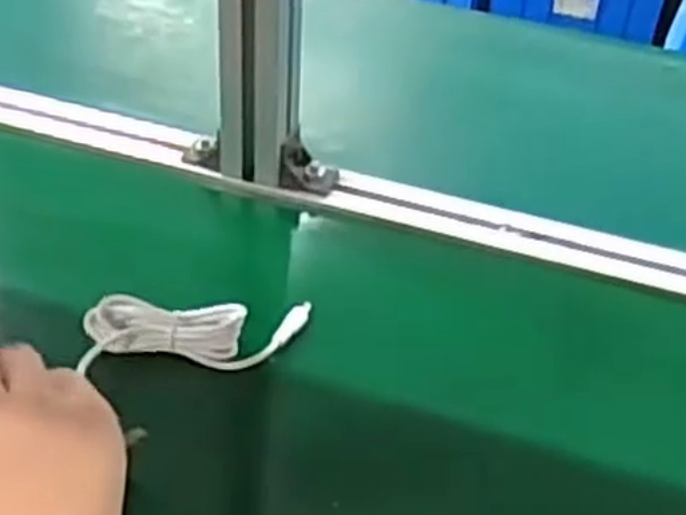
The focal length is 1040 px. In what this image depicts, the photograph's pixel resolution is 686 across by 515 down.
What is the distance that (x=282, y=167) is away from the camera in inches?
26.93

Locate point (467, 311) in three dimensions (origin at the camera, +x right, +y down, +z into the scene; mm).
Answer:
(82, 35, 690)

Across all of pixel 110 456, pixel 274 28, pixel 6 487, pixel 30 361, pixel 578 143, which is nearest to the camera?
pixel 6 487

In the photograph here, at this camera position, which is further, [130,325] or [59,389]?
[130,325]

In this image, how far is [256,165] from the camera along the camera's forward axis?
2.224 feet

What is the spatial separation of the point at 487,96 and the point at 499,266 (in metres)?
0.240

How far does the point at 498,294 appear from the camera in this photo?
685 millimetres

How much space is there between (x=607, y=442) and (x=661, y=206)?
23.1cm

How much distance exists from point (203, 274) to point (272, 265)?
0.050 meters

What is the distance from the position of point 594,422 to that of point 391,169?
27.7 cm

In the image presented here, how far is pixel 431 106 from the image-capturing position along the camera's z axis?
86.7 centimetres

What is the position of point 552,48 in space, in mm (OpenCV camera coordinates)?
(182, -181, 900)

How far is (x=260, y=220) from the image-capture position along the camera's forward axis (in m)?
0.709

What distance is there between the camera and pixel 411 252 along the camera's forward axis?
2.249 feet

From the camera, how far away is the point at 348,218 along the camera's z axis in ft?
2.240

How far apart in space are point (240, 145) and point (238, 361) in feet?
0.566

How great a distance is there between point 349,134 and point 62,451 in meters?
0.505

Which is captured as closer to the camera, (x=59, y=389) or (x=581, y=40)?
(x=59, y=389)

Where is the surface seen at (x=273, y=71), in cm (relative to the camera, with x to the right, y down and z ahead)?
(-4.3, -11.4, 63.9)

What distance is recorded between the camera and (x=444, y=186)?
2.797 ft

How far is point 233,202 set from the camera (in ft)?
2.350

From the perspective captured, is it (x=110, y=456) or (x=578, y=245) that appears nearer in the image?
(x=110, y=456)

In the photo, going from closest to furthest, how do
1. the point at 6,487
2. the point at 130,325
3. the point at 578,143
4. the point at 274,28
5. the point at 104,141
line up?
the point at 6,487, the point at 130,325, the point at 274,28, the point at 104,141, the point at 578,143
